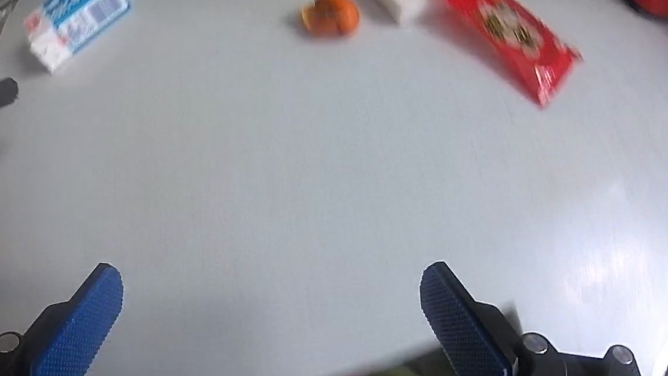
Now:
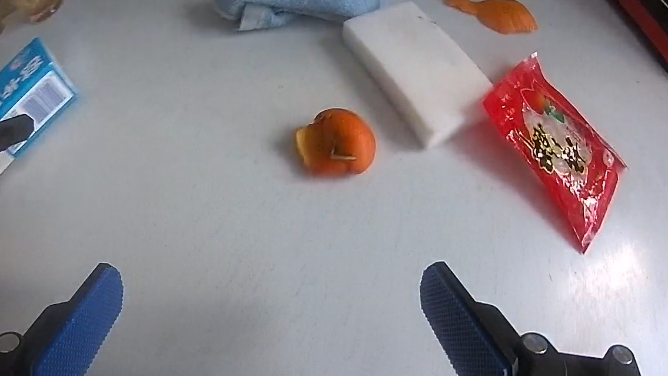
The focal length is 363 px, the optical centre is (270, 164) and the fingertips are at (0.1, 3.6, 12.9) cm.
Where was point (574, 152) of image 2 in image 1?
[525, 35]
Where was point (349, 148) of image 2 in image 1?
[339, 16]
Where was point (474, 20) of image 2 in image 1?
out of view
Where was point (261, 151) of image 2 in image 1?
[275, 27]
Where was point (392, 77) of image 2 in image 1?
out of view
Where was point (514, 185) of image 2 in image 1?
[474, 53]
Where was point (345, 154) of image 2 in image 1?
[336, 19]
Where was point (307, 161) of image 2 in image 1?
[309, 28]
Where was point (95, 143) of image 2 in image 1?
[145, 34]
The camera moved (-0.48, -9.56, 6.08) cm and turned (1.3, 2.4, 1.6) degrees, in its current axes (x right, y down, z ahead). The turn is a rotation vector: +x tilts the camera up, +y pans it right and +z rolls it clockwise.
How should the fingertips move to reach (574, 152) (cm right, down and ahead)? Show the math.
In image 1: (525, 35)
Lens distortion: too large to triangulate
Estimated depth ≈ 17.3 cm
Right of the camera ≈ 19.6 cm
Down from the camera ≈ -0.8 cm
Offset = (right, down, depth) − fingertips = (19.6, -0.8, 17.3) − (0.1, 3.6, 12.9) = (19.5, -4.4, 4.4) cm
Would the fingertips close on that exact spot? no
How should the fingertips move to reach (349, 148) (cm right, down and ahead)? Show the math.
In image 1: (339, 16)
Lens distortion: too large to triangulate
Estimated depth ≈ 18.6 cm
Right of the camera = (x − centre x) × depth / focal length = (349 − 270) × 18.6 / 363 = 4.0 cm
Down from the camera = (y − centre y) × depth / focal length = (148 − 164) × 18.6 / 363 = -0.8 cm
Offset = (right, down, depth) − fingertips = (4.0, -0.8, 18.6) − (0.1, 3.6, 12.9) = (3.9, -4.4, 5.7) cm
Would the fingertips close on that exact spot? no
